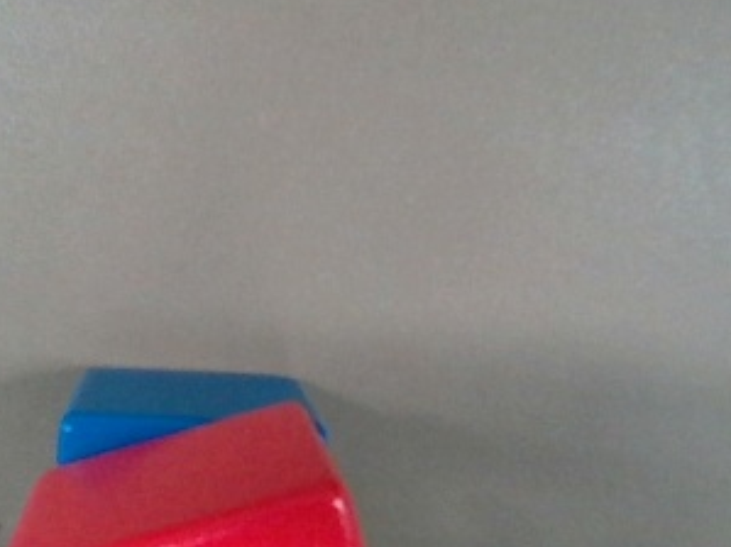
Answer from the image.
Q1. How much distance separates the camera from the point at [712, 54] (centimetres)?
A1. 23.5 cm

Q2. Compute the depth of the point at [680, 501] in camera coordinates. Use centimetres.
A2. 24.4 cm

Q3. How far off is the point at [179, 247] from whoever took this picture (centimetres)?
A3. 21.6 cm

Q4. Need depth of the point at [33, 91] from the camera. Use centimetres.
A4. 20.6 cm

Q5. Between the point at [33, 91] and the point at [680, 501], what's the distance (centimetres)?
A5. 18.5 cm

Q6. What's the camera depth reading for the point at [441, 472] (centimetres)?
A6. 23.2 cm

Q7. What's the 3D distance the point at [441, 472] to the point at [179, 247] (centimetres)?
A7. 8.3 cm

